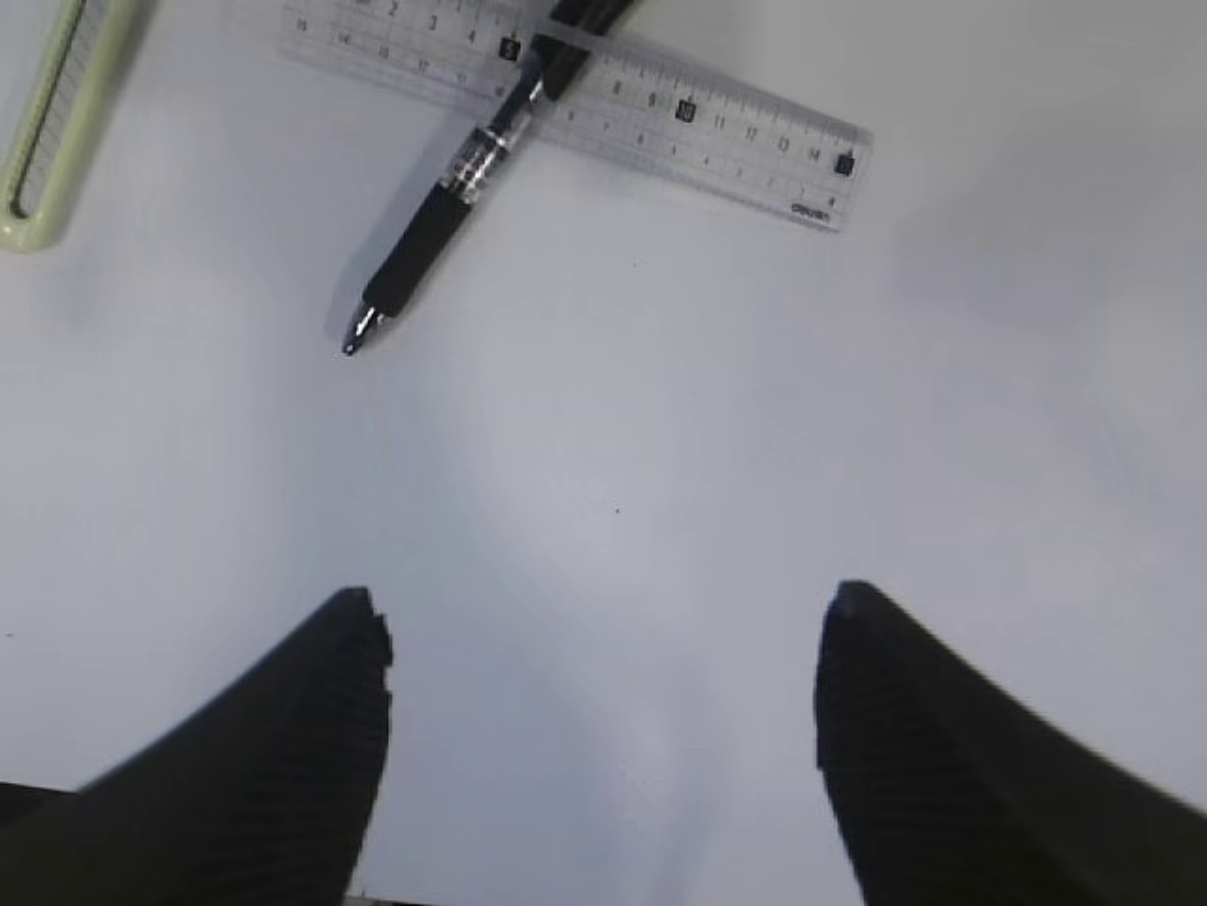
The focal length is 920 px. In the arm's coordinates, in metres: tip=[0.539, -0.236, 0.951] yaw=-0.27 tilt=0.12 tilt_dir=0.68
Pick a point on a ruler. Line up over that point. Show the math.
Ruler: at (651, 112)
Where the gripper would land: (550, 329)
Offset right in the picture ≈ 0.028 m
Offset up in the picture ≈ 0.060 m
Picture right, in the arm's axes = (cos(yaw), sin(yaw)) = (cos(-0.27), sin(-0.27)) = (0.964, -0.267)
Picture up, in the arm's axes = (-sin(yaw), cos(yaw)) = (0.267, 0.964)
Move = offset right × picture right + offset up × picture up = 0.028 × (0.964, -0.267) + 0.060 × (0.267, 0.964) = (0.043, 0.050) m
Target = tip + move = (0.539, -0.236) + (0.043, 0.050) = (0.582, -0.186) m
Length of the move = √(0.043² + 0.050²) = 0.066 m
Lined up before moving (within 0.02 m)? 0.066 ≥ 0.02, so no
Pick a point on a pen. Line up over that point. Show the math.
Pen: at (551, 65)
Where the gripper would land: (550, 329)
Offset right in the picture ≈ 0.001 m
Offset up in the picture ≈ 0.072 m
Picture right, in the arm's axes = (cos(yaw), sin(yaw)) = (cos(-0.27), sin(-0.27)) = (0.964, -0.267)
Picture up, in the arm's axes = (-sin(yaw), cos(yaw)) = (0.267, 0.964)
Move = offset right × picture right + offset up × picture up = 0.001 × (0.964, -0.267) + 0.072 × (0.267, 0.964) = (0.020, 0.069) m
Target = tip + move = (0.539, -0.236) + (0.020, 0.069) = (0.559, -0.167) m
Length of the move = √(0.020² + 0.069²) = 0.072 m
Lined up before moving (within 0.02 m)? 0.072 ≥ 0.02, so no
